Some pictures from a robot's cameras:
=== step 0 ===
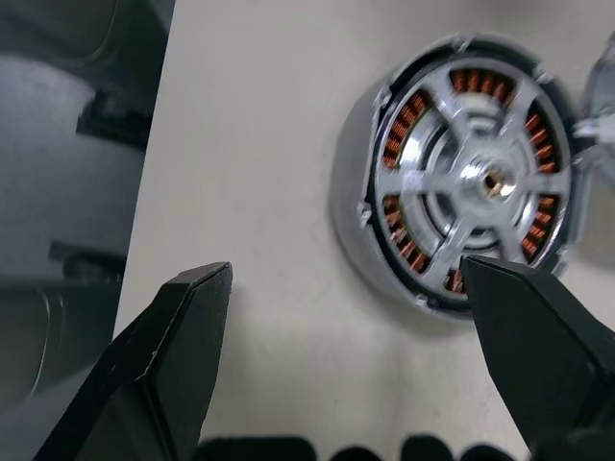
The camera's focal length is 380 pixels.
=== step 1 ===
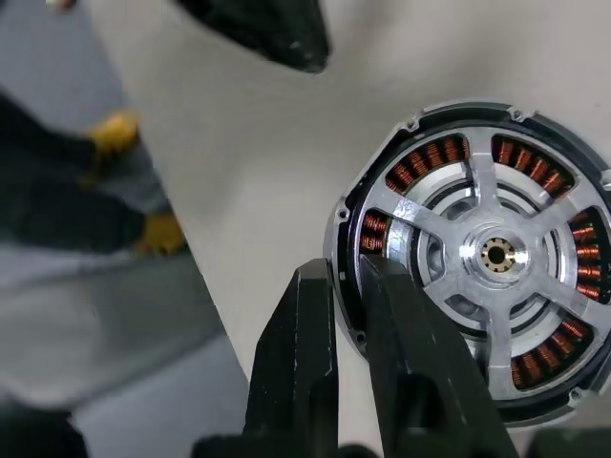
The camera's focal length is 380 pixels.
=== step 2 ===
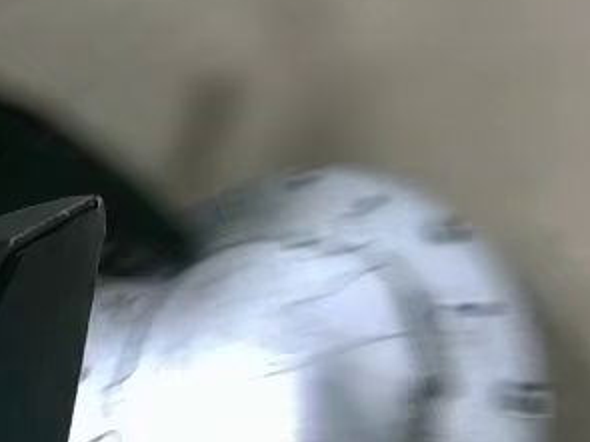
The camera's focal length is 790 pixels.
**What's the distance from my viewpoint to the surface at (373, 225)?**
Approximately 15.4 cm.

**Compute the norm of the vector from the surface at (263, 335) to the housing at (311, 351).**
Approximately 0.9 cm.

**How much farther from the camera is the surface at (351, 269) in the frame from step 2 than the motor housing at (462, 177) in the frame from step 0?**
2.8 cm.

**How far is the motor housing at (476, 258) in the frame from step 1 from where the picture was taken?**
Approximately 9.6 cm.

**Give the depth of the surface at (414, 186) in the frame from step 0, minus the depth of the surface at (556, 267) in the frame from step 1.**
2.1 cm.

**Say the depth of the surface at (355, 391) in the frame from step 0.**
Approximately 13.9 cm.

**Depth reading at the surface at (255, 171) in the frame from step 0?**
Approximately 12.7 cm.

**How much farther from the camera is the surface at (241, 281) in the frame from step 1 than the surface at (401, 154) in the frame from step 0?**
3.0 cm.

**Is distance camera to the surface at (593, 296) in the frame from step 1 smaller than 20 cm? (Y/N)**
Y.

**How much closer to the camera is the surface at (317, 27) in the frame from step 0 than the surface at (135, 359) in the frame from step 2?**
2.0 cm.

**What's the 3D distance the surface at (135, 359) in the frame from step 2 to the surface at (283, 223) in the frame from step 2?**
Approximately 3.8 cm.

